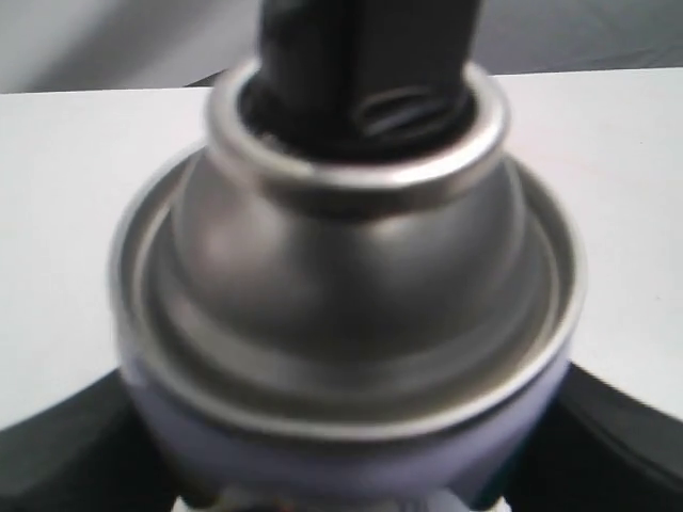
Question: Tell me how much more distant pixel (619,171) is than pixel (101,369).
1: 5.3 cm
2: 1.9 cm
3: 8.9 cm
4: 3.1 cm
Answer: 3: 8.9 cm

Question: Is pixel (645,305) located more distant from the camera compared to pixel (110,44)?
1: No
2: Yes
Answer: 1: No

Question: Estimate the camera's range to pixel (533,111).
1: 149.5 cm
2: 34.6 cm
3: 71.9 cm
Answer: 2: 34.6 cm

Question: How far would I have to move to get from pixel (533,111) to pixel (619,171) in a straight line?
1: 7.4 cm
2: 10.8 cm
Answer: 1: 7.4 cm

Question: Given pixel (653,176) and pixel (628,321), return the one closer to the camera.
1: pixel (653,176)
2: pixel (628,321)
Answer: 2: pixel (628,321)

